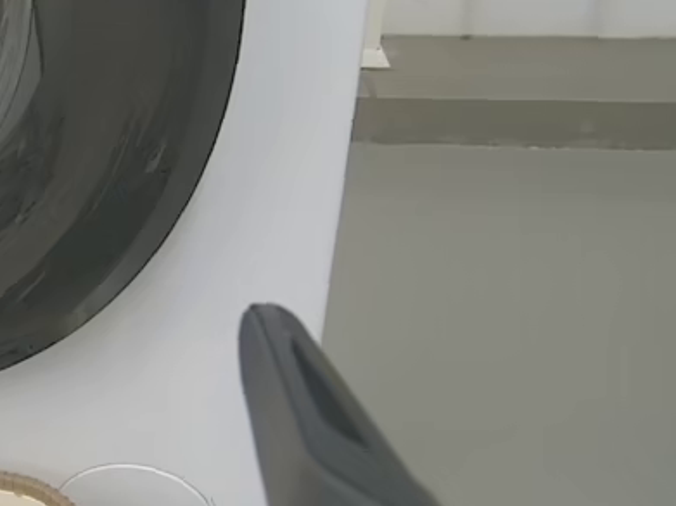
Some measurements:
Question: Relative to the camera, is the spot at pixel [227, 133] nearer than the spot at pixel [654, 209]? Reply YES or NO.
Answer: YES

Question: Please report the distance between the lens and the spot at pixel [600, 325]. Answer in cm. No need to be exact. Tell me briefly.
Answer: 96 cm from the camera.

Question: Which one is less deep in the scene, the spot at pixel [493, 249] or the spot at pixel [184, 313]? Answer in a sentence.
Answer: The spot at pixel [184, 313] is nearer the lens.

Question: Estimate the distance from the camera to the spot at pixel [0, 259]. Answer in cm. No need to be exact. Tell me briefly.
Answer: 40 cm.

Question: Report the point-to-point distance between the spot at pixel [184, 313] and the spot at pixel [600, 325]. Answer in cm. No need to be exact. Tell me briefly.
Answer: Around 58 cm.

